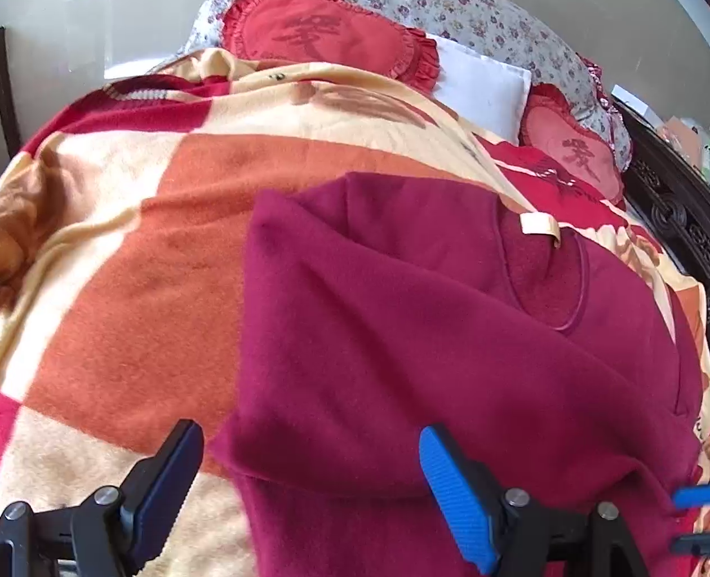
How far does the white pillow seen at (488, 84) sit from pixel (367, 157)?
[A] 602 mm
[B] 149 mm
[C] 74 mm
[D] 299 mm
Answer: [A] 602 mm
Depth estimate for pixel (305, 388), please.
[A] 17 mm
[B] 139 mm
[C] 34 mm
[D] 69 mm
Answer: [B] 139 mm
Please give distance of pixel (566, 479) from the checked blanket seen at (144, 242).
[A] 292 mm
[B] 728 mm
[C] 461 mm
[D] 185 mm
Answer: [A] 292 mm
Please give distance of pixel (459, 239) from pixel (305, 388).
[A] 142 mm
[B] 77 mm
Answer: [A] 142 mm
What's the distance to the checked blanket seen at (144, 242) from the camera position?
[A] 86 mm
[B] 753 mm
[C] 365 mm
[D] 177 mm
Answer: [D] 177 mm
